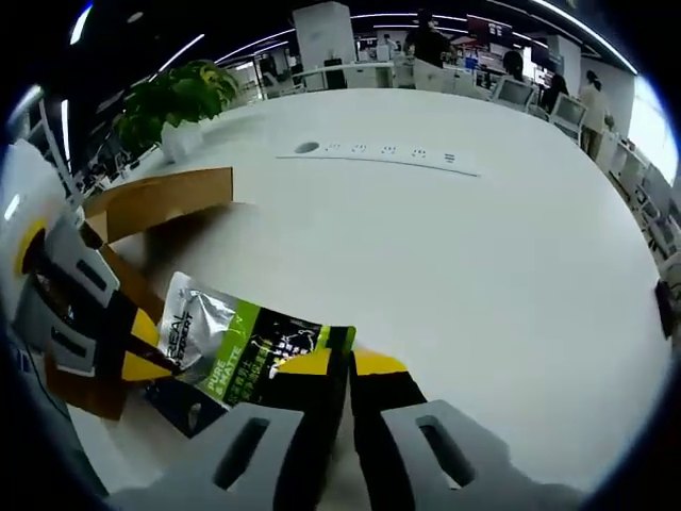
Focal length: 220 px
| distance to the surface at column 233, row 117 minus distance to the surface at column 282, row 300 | 541 mm. |
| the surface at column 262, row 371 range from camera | 122 mm. |
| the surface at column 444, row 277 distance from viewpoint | 150 mm. |
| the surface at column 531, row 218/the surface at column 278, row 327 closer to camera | The surface at column 278, row 327. |
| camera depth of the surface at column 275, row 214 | 223 mm. |
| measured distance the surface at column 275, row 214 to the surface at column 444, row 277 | 171 mm. |
